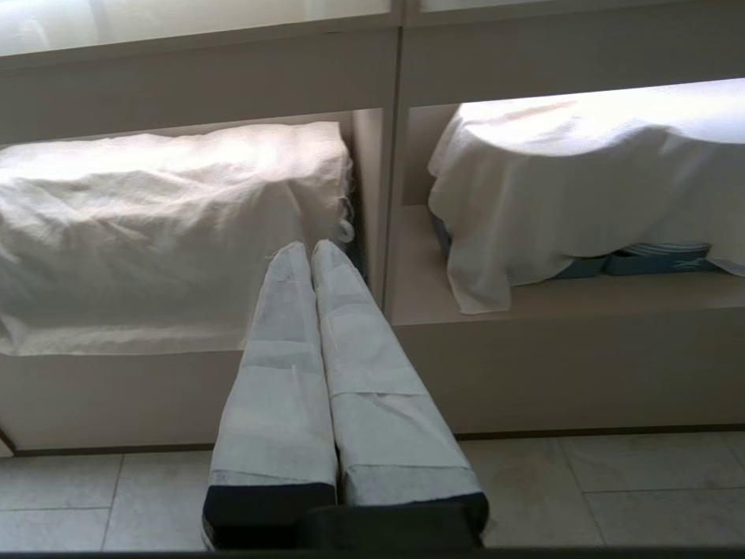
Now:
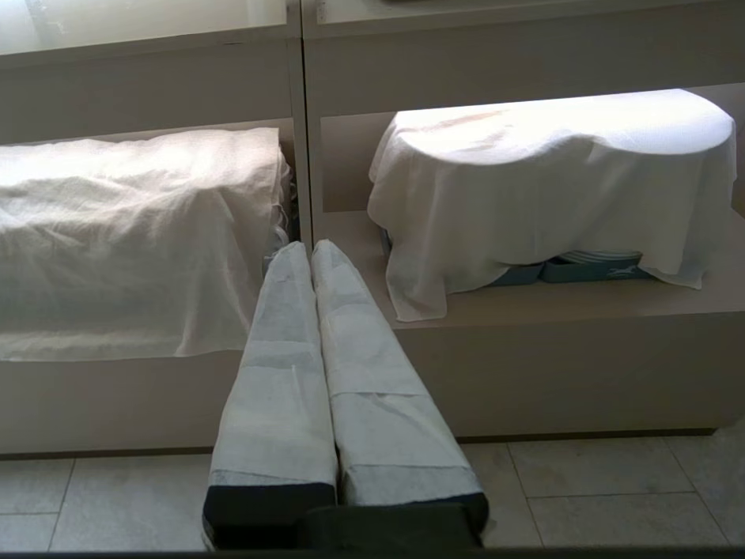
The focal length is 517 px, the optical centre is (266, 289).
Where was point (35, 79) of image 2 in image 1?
[131, 69]
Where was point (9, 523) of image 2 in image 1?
[62, 518]
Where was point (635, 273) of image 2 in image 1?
[701, 266]
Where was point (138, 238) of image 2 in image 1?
[204, 231]
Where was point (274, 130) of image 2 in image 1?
[334, 124]
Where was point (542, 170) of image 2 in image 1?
[614, 161]
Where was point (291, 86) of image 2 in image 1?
[385, 76]
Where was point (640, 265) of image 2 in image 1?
[708, 257]
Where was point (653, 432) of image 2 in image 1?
[709, 427]
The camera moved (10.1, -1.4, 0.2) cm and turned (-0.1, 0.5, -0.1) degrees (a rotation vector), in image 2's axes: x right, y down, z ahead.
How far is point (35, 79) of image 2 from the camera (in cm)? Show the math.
Same point in image 1: (131, 69)
Lens distortion: small
Corrected for the turn = (131, 69) rotated by (0.1, -0.5, 0.1) degrees = (126, 67)
Disparity in x = 126 - 35 = 91 px
Pixels from centre = 126 - 266 = -140 px
Depth = (focal length * move right - pixels from centre * move ahead) / disparity = (517 * 10.1 - (-140) * 0.2) / 91 = (5221.7 - (-28)) / 91 = 5249.7 / 91 = 57.7 cm
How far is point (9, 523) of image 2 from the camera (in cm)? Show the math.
Same point in image 1: (62, 518)
Lens distortion: small
Corrected for the turn = (62, 518) rotated by (0.1, -0.5, 0.1) degrees = (57, 517)
Disparity in x = 57 - 9 = 48 px
Pixels from centre = 57 - 266 = -209 px
Depth = (focal length * move right - pixels from centre * move ahead) / disparity = (517 * 10.1 - (-209) * 0.2) / 48 = (5221.7 - (-41.8)) / 48 = 5263.5 / 48 = 109.7 cm
